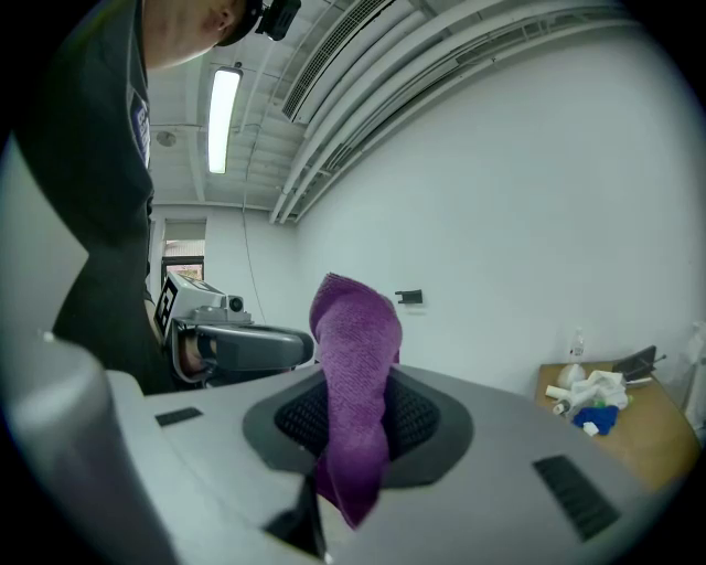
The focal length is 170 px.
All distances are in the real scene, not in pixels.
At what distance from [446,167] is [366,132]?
868 mm

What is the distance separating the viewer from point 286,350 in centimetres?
11.4

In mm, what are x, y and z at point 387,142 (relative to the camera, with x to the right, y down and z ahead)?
(264, -1218, 1192)

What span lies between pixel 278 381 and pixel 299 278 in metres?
2.790

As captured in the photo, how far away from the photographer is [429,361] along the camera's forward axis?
1043 millimetres

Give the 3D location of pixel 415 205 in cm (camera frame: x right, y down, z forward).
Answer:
(40.5, -53.8, 107.5)

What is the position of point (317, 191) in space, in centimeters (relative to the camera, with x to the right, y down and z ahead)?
(-55.4, -125.2, 209.1)

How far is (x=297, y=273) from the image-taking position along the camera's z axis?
2.690 m

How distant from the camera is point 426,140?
3.072 feet

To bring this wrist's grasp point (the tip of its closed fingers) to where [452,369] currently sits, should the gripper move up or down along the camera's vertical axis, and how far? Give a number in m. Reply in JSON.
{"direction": "down", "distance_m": 0.501}

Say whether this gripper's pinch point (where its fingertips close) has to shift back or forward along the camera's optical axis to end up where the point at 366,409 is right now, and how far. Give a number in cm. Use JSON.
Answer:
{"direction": "back", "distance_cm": 3.4}

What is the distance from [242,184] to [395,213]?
2.222m

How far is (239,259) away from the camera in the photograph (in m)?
2.206

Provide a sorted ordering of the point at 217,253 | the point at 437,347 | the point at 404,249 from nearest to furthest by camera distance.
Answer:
the point at 437,347, the point at 404,249, the point at 217,253

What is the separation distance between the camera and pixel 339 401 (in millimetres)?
75

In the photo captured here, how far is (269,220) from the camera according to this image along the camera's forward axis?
2.471 meters

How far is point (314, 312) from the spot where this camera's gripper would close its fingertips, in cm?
3.9

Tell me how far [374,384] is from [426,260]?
1.083 m

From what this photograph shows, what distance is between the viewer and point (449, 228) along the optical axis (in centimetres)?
91.3

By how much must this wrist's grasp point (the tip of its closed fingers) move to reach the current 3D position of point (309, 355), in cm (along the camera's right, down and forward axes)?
(-3.1, 0.6, 1.8)

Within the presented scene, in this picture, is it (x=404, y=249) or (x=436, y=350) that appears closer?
(x=436, y=350)

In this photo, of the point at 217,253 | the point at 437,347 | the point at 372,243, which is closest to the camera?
the point at 437,347

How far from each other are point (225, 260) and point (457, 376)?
9.817 feet

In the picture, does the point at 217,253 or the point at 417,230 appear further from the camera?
the point at 217,253

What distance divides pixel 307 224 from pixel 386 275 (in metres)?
1.699

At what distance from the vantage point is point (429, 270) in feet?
3.391

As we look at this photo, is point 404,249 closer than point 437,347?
No
